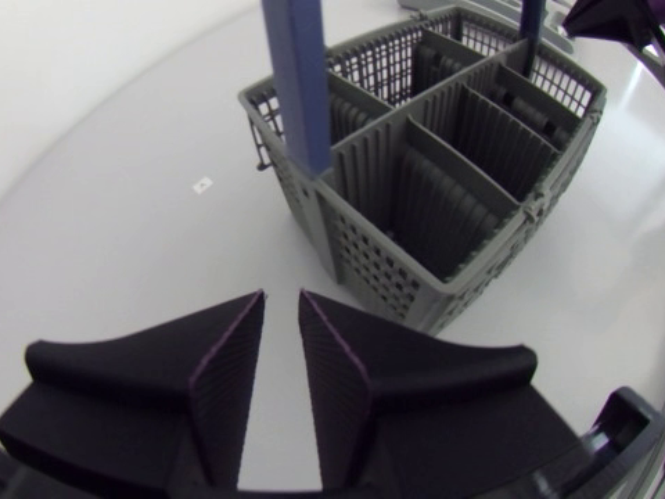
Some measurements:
Is the surface at column 251, row 426 nearer to the point the photo was taken from than the surface at column 153, row 150? -> yes
What's the depth of the surface at column 240, row 182 in this frame? Reply in plain English. -> Maybe 11.0 inches.
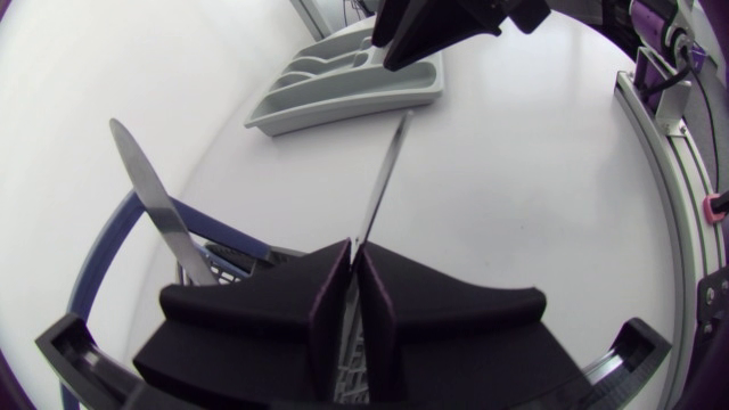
Is the surface at column 133, row 173 nearer to the point the photo was taken from than the surface at column 444, row 261? -> yes
What's the depth of the surface at column 194, row 139 in this frame? Reply in plain English. -> Maybe 24.0 inches.
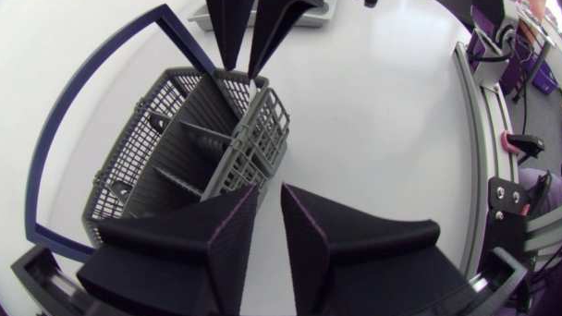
Is the surface at column 133, row 78 nearer to the point the photo was taken from than the surface at column 348, row 9? -> no
What's the depth of the surface at column 448, row 131 in this frame? Reply in plain English. -> Maybe 9.1 inches.
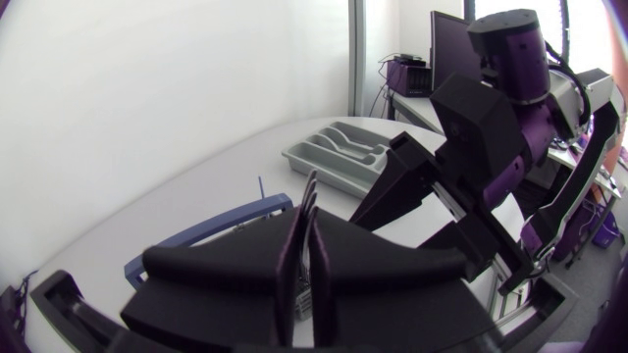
Is the surface at column 182, row 78 nearer to the point the photo was taken from than the surface at column 244, row 316? -> no
What's the depth of the surface at column 329, row 49 in this frame? Reply in plain English. -> Maybe 42.3 inches.
